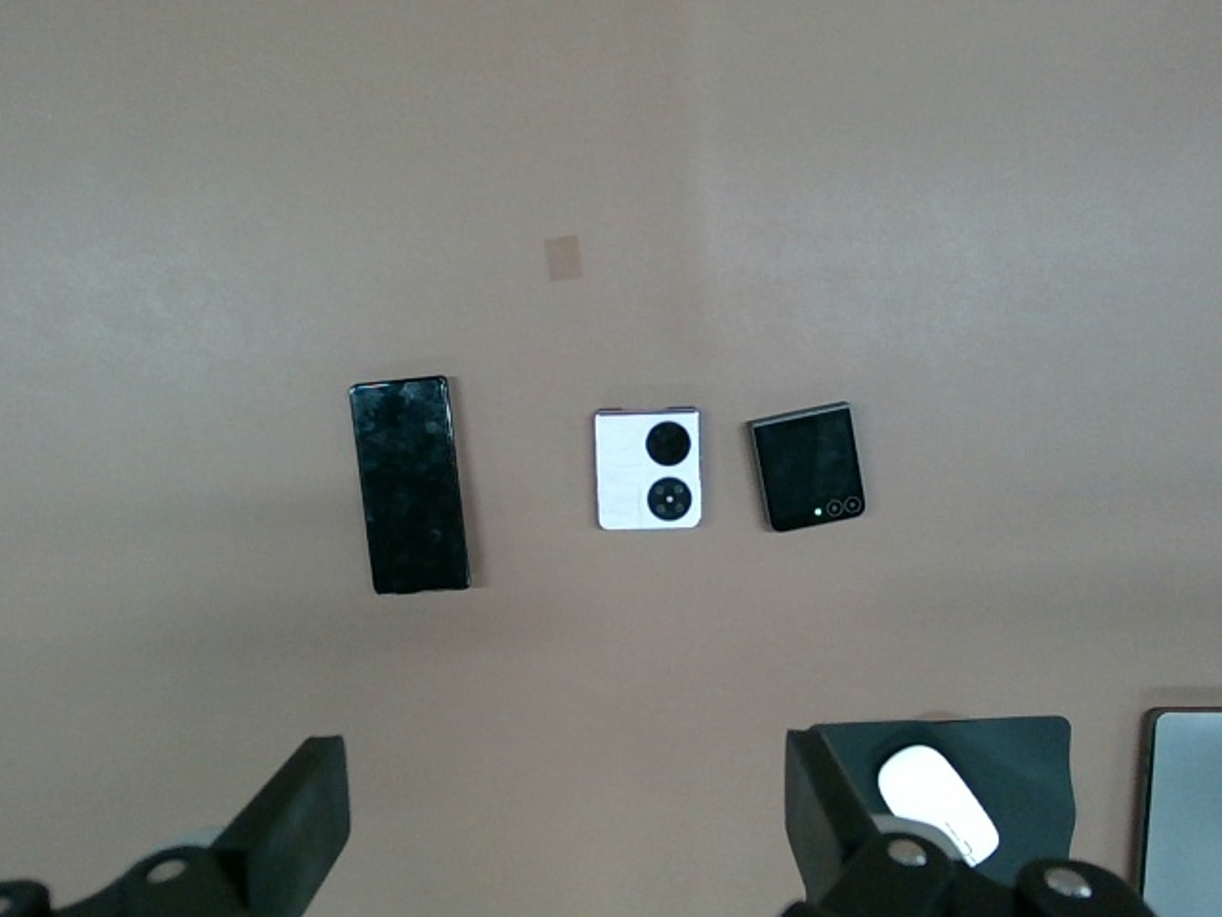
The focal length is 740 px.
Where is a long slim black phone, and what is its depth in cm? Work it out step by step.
Position in the image: (401, 419)
Opposite edges: (397, 380), (423, 589)
Apparent span = sqrt((423 - 397)**2 + (589 - 380)**2) = 211 px
Actual span ~ 15.3 cm
Distance from the camera = focal length * actual span / apparent span = 740 * 15.3 / 211 = 53.7 cm
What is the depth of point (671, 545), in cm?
54.9
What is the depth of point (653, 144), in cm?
51.4
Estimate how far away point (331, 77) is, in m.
0.508
